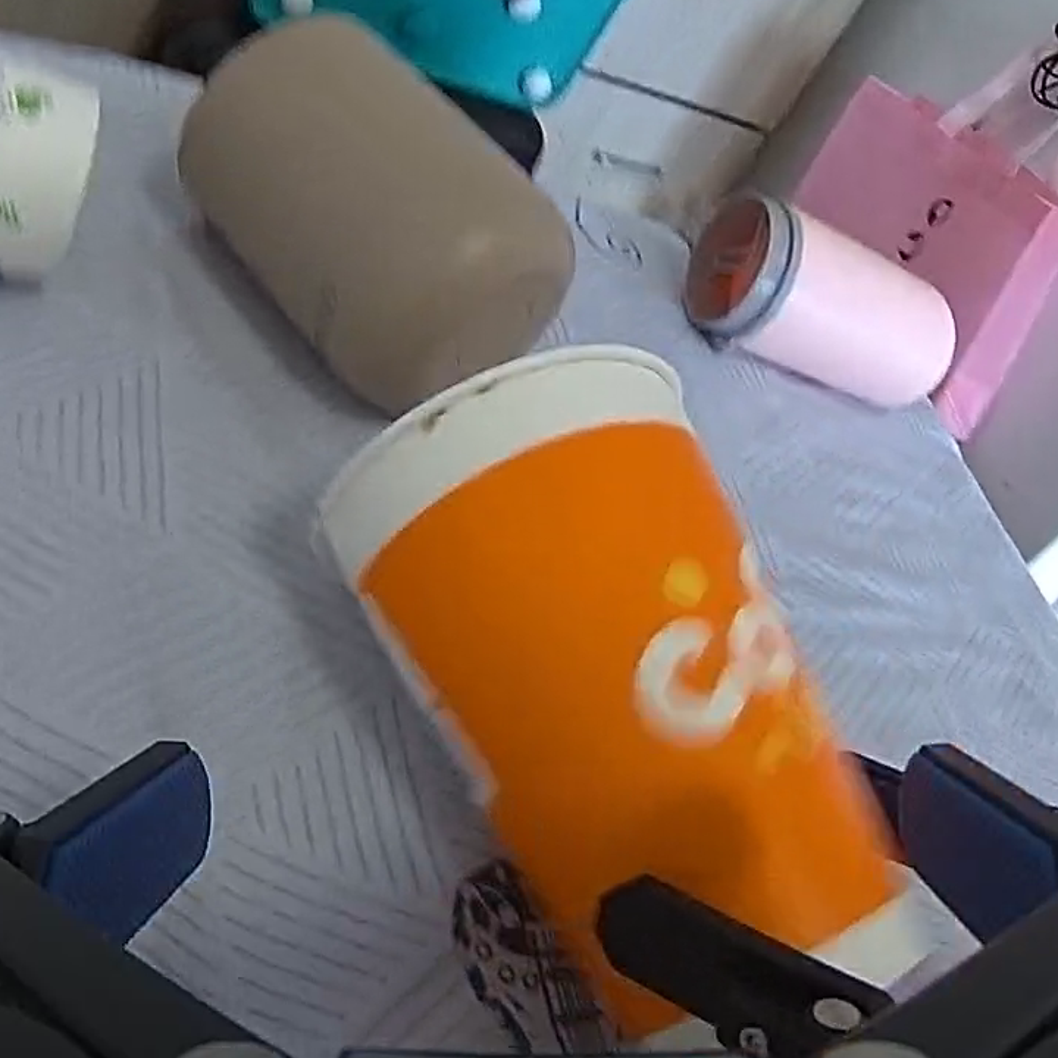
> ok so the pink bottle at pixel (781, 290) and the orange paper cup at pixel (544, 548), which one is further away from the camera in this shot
the pink bottle
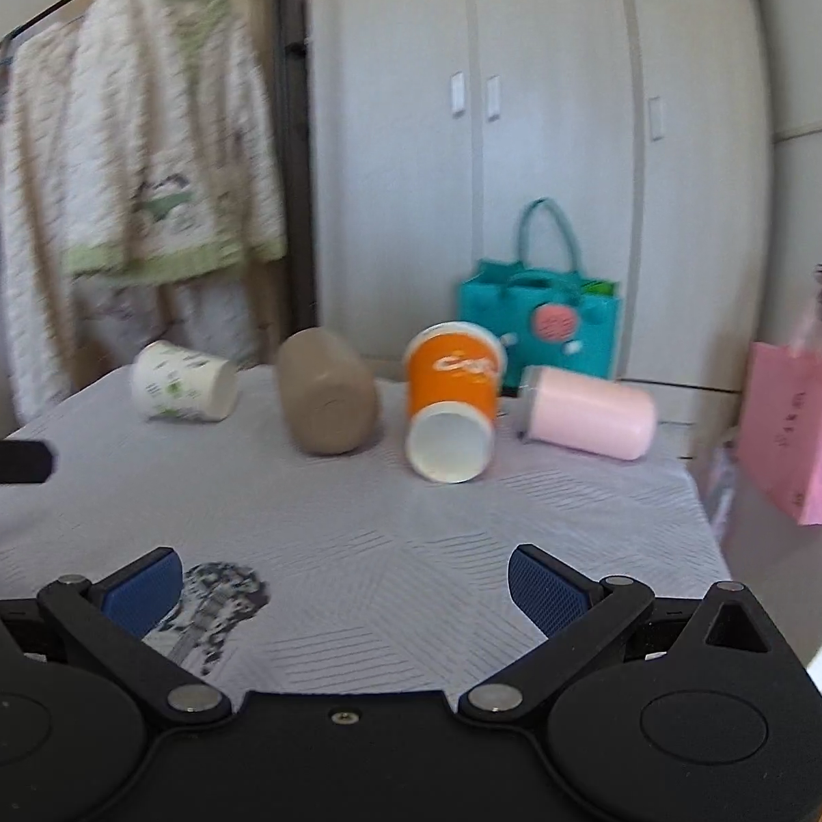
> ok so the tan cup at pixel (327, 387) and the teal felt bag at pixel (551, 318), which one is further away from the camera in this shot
the teal felt bag
